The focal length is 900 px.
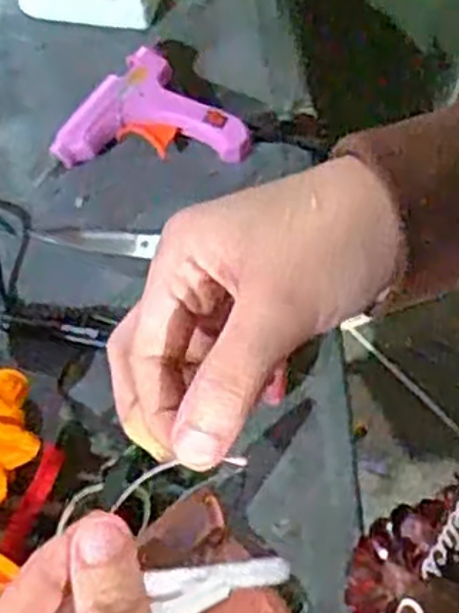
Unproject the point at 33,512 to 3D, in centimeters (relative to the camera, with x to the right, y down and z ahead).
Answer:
(-11.2, 11.7, 52.5)

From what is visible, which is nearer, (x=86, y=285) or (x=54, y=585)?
(x=54, y=585)

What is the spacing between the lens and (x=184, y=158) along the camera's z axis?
0.594 m

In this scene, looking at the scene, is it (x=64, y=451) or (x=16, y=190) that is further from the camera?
(x=16, y=190)

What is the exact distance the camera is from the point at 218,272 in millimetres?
280

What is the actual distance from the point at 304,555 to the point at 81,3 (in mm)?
389

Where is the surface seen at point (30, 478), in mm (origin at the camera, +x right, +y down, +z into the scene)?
(-115, 98, 529)

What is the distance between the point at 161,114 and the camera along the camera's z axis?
0.591 metres

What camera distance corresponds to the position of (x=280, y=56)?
2.059 ft

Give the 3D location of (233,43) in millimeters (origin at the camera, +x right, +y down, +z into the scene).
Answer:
(3, -186, 627)

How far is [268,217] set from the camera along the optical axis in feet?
0.914

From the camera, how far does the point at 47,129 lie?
0.610 metres

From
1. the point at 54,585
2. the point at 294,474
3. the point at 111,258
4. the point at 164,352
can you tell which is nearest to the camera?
the point at 54,585

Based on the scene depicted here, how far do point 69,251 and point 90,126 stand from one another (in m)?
0.085

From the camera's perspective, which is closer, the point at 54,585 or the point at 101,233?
the point at 54,585

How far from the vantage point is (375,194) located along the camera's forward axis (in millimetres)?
267

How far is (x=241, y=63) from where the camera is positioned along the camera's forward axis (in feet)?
2.033

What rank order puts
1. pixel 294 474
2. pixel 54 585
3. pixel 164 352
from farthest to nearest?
pixel 294 474, pixel 164 352, pixel 54 585

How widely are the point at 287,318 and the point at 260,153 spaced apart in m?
0.347

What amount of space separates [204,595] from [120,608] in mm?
27

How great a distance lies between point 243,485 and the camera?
1.719 ft

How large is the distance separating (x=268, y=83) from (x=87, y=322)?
0.208 metres

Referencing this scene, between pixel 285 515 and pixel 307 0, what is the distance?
14.61 inches
